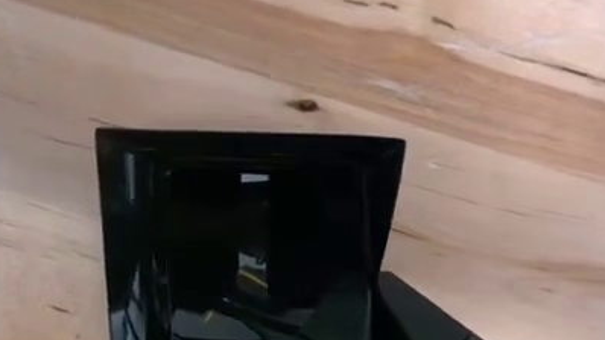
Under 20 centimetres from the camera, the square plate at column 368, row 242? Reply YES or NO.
YES
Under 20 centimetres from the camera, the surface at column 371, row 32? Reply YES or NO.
YES
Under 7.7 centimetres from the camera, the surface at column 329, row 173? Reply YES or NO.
NO
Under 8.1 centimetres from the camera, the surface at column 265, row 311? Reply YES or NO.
NO
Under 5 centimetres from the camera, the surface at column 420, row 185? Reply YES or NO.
NO
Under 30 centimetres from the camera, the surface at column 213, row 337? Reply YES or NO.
YES
